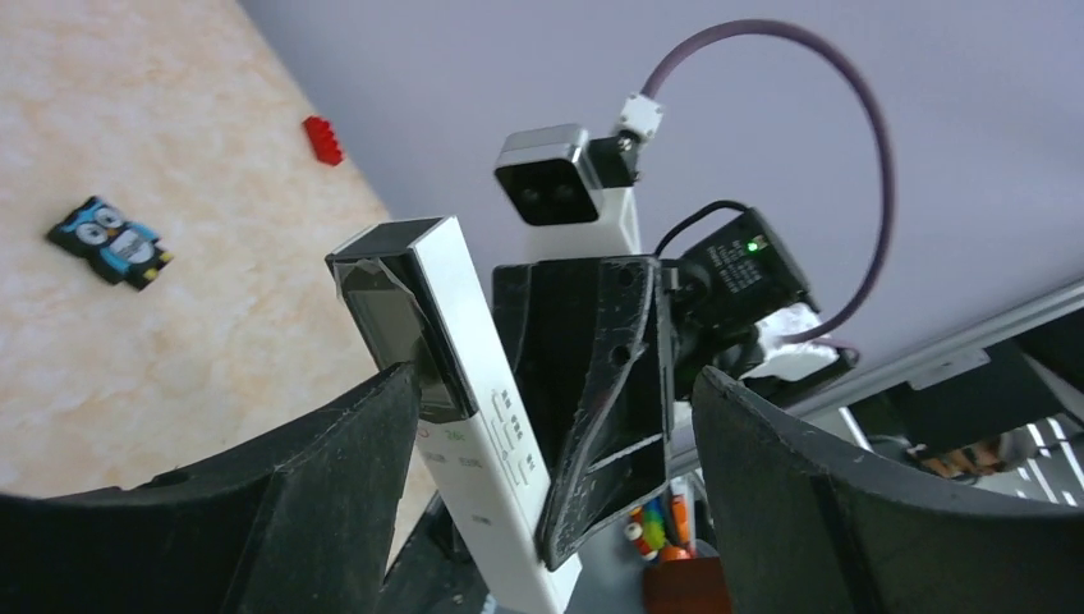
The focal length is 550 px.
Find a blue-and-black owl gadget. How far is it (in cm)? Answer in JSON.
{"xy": [96, 233], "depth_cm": 41.3}
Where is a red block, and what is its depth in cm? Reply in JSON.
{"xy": [317, 127], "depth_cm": 73.8}
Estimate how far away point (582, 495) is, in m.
0.20
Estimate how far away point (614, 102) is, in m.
0.77
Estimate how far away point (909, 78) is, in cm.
69.4
